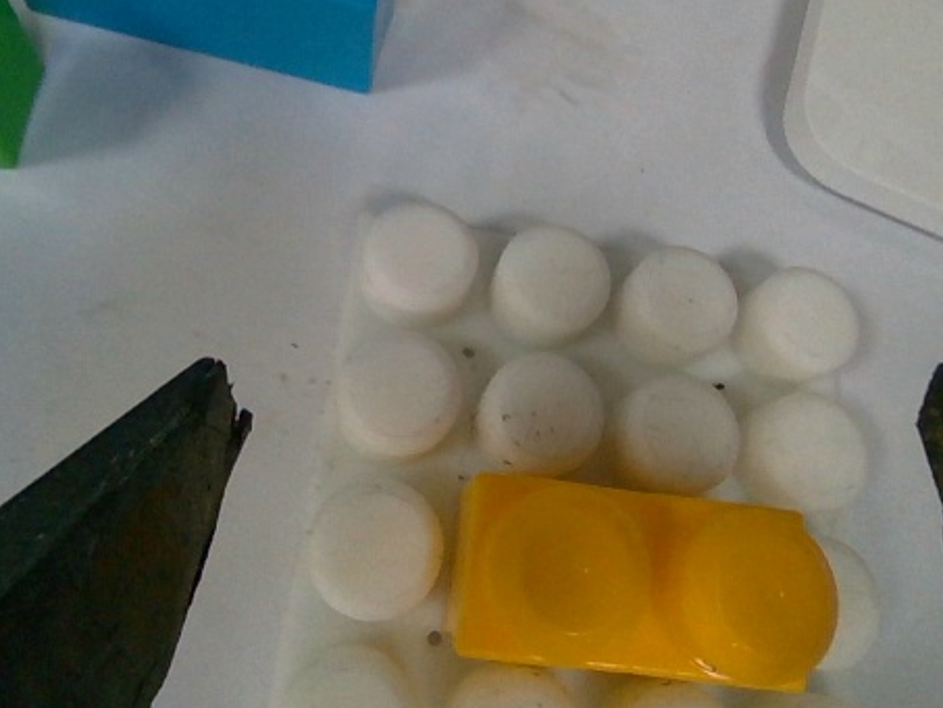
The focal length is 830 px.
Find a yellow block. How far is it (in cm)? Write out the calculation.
Location: (577, 575)
Edge pixels: (636, 673), (655, 495)
Apparent size = √((655 - 636)² + (673 - 495)²) = 179 px
Real size ≈ 3.0 cm
Depth = focal length · real size / apparent size = 830 · 3.0 / 179 = 13.9 cm
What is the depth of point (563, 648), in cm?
13.6
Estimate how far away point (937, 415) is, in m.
0.10
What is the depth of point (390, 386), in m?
0.17
